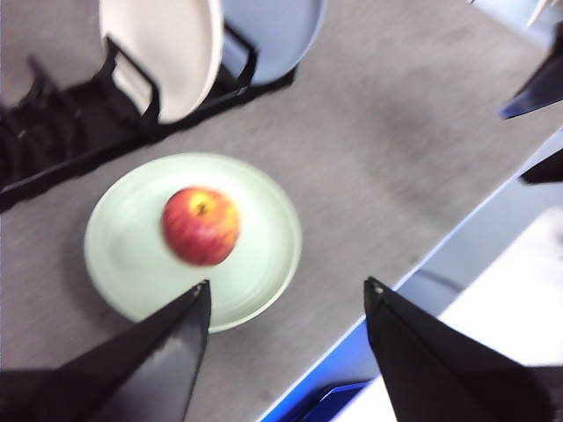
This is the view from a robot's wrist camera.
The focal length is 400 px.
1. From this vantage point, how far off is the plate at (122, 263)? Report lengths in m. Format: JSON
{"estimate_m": 0.381}
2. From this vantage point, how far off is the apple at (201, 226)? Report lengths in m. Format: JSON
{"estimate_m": 0.349}
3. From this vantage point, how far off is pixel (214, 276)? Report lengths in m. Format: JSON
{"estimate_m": 0.389}
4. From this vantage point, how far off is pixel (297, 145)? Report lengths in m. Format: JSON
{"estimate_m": 0.509}
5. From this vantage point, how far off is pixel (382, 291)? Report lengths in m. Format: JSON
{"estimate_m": 0.118}
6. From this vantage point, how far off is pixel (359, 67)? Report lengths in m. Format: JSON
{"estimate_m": 0.616}
